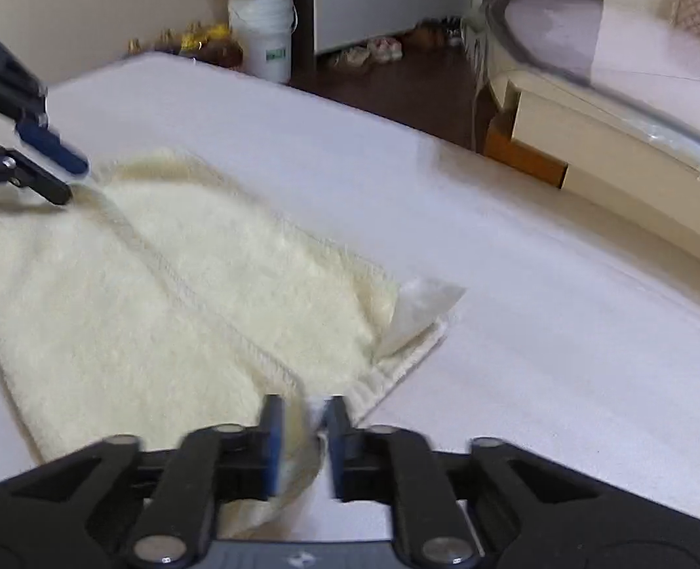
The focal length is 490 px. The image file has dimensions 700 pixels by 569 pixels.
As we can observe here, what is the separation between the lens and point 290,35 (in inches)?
81.67

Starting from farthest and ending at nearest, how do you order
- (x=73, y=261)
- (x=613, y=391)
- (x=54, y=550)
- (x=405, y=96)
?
(x=405, y=96)
(x=73, y=261)
(x=613, y=391)
(x=54, y=550)

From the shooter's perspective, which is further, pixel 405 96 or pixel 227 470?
pixel 405 96

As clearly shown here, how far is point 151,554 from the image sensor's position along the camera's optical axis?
0.051 meters

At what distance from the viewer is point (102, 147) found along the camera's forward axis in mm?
372

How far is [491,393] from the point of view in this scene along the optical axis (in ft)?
0.692

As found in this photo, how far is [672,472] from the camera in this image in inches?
6.97

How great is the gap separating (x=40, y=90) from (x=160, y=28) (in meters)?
1.909

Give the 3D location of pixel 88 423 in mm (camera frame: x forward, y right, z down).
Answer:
(164, -101, 54)

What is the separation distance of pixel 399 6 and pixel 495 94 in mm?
2496

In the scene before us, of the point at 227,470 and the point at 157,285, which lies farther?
the point at 157,285

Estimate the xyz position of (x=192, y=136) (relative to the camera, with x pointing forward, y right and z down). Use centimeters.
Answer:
(38.5, -13.2, -12.7)

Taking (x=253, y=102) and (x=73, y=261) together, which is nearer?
(x=73, y=261)

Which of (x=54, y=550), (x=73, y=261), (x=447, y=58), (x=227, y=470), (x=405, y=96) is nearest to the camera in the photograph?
(x=54, y=550)

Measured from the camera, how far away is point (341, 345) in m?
0.226

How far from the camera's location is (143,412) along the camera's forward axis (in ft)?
0.560

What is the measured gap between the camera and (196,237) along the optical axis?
274 mm

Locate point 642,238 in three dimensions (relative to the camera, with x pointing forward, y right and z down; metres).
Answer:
(0.308, 0.215, -0.034)

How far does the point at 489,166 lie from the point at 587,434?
0.768 feet

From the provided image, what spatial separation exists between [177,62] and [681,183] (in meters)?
0.561

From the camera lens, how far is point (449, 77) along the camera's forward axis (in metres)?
2.316

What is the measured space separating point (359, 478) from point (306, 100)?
412mm

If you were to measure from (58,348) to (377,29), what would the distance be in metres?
2.618
